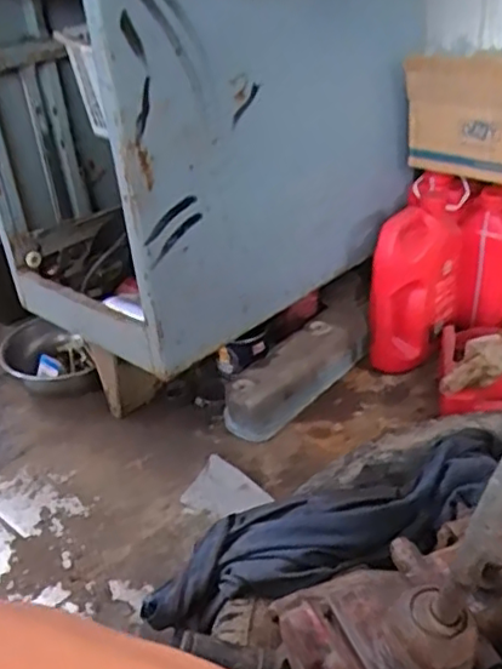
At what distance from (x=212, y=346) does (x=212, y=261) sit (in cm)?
14.1

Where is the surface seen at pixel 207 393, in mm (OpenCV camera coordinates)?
(-76, 104, 1253)

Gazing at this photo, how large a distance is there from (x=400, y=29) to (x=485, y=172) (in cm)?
27.6

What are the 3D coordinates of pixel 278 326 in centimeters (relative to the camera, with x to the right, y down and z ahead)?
(5.0, -1.4, 130.4)

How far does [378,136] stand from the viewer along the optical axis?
122.2 cm

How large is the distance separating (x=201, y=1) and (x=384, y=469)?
0.592 metres

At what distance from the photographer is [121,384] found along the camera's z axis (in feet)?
3.882

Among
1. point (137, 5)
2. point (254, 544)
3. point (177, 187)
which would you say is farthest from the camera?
point (177, 187)

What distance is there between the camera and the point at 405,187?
129.3cm

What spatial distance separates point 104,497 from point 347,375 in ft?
1.599

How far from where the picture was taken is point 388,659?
0.451 m

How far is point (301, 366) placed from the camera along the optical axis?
1.206 m

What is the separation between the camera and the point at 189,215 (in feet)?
3.133

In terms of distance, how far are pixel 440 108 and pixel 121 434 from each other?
744 mm

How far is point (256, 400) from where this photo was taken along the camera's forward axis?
3.707 ft

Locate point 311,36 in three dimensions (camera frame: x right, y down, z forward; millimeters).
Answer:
(87, -430, 1040)

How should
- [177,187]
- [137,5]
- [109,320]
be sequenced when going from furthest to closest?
[109,320]
[177,187]
[137,5]

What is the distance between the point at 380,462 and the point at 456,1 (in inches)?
34.89

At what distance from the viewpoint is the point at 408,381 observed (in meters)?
1.263

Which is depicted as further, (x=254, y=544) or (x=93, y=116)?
(x=93, y=116)

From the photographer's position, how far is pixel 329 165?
1140 millimetres

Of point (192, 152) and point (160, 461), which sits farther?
point (160, 461)

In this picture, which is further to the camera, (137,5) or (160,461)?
(160,461)
